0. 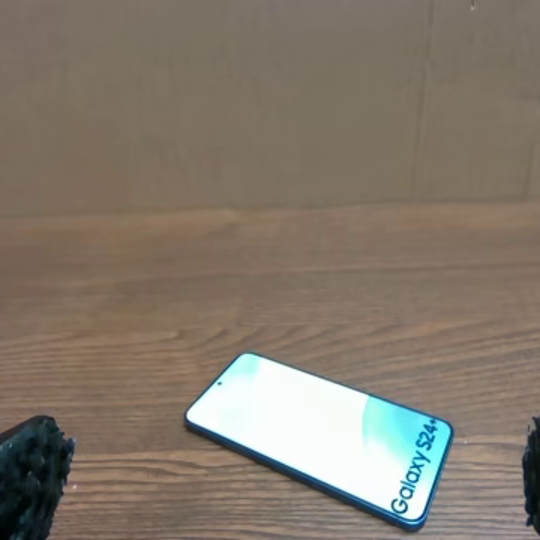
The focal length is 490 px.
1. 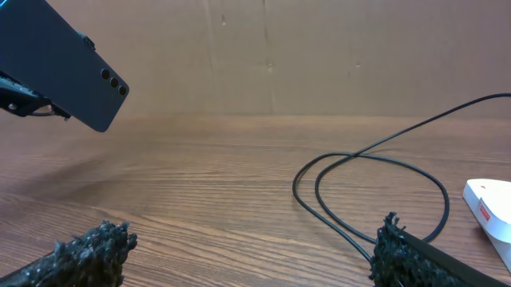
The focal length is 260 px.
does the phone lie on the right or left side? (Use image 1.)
left

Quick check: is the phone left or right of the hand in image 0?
right

